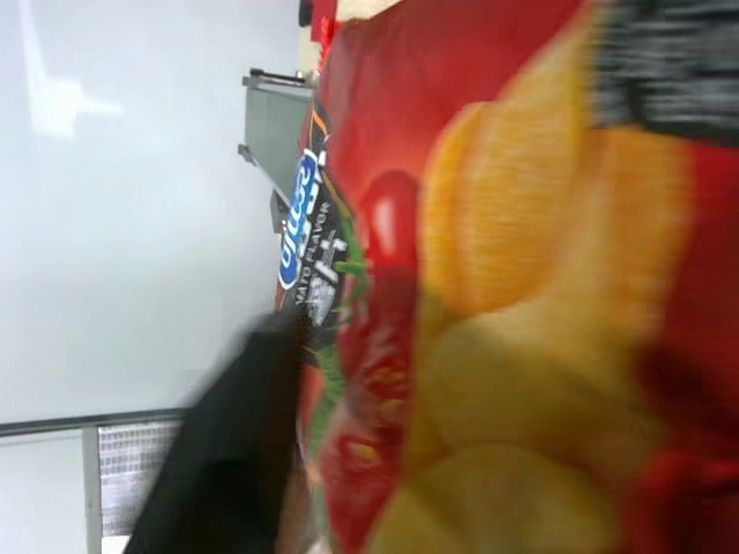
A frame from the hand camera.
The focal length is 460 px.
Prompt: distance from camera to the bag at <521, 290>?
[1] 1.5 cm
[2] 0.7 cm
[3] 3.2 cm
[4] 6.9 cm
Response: 4

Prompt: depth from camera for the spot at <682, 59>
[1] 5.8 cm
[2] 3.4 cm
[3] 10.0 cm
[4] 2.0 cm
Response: 1

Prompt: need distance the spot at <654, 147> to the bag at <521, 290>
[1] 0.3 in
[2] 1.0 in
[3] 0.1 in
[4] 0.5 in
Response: 2

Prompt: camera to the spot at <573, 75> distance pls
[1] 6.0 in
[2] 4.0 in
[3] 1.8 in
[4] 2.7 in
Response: 4

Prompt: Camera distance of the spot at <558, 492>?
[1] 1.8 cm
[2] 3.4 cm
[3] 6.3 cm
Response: 3

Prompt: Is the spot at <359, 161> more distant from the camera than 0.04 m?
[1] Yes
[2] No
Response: 1

